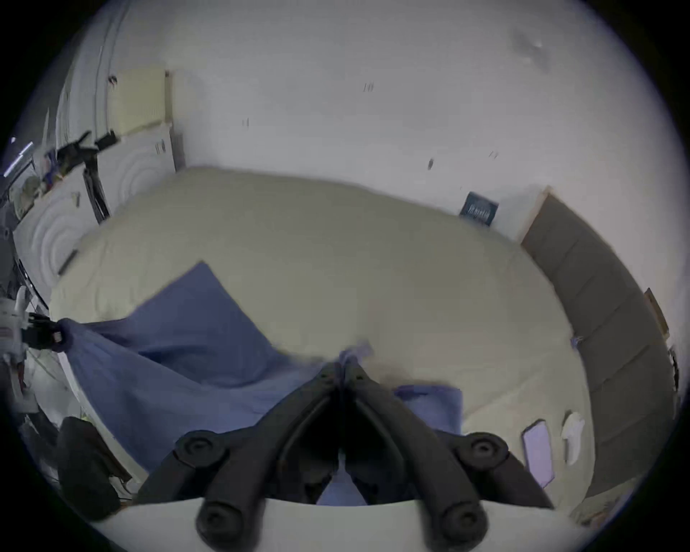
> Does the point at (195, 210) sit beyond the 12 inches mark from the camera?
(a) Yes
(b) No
(a)
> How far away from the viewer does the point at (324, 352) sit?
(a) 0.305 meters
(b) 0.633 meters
(a)
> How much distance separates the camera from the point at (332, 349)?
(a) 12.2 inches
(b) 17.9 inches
(a)
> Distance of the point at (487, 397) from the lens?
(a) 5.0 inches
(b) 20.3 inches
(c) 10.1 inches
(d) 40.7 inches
(c)
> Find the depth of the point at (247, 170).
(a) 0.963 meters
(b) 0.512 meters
(a)
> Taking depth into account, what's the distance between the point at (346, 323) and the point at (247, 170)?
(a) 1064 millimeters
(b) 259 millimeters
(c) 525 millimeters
(a)
